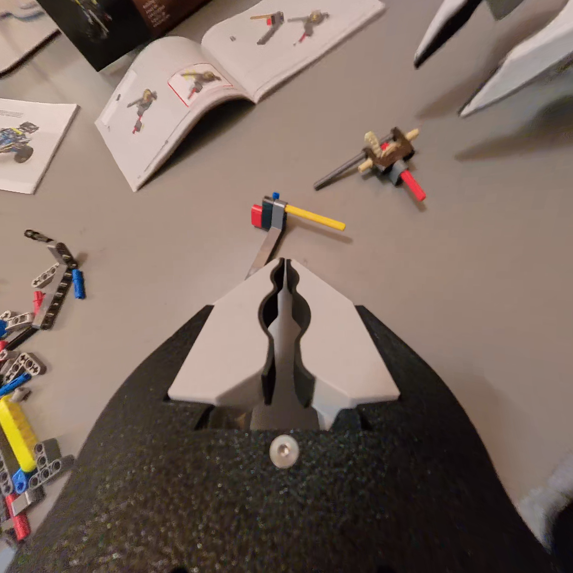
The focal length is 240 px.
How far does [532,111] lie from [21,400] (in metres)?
0.401

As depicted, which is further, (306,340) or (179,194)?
(179,194)

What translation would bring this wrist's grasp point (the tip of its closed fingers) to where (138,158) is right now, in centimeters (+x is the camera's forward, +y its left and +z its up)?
(5.2, 12.6, 9.5)

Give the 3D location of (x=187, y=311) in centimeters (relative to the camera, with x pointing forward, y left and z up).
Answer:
(16.8, 6.9, -1.7)

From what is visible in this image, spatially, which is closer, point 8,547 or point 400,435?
point 400,435

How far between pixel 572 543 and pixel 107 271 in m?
0.310

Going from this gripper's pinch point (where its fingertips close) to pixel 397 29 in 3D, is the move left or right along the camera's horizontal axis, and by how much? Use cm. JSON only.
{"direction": "right", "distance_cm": 9.2}

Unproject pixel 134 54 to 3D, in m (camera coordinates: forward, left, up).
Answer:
(0.251, 0.159, 0.242)

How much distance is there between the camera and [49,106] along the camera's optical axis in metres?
0.250

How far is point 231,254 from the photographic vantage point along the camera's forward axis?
0.173 metres

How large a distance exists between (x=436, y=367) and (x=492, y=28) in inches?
10.08

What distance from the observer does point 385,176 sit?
168mm

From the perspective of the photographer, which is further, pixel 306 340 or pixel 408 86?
pixel 408 86

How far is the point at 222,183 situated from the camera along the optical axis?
191mm

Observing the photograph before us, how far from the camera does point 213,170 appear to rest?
19.5cm

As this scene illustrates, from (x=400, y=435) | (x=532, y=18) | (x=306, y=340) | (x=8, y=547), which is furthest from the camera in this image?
(x=532, y=18)

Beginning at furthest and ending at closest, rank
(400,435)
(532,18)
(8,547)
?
(532,18) → (8,547) → (400,435)

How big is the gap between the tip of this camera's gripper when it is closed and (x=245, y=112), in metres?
0.148

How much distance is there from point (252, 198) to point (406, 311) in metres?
0.133

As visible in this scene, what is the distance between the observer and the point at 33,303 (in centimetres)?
19.1

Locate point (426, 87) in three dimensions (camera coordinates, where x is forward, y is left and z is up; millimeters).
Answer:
(180, -104, 149)

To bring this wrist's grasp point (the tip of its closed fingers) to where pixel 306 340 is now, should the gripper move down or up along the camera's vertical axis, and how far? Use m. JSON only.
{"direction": "down", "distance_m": 0.033}

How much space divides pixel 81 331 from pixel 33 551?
176 millimetres

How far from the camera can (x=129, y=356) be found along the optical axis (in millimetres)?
166

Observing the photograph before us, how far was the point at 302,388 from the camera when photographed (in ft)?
0.247

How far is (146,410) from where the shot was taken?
0.200 feet
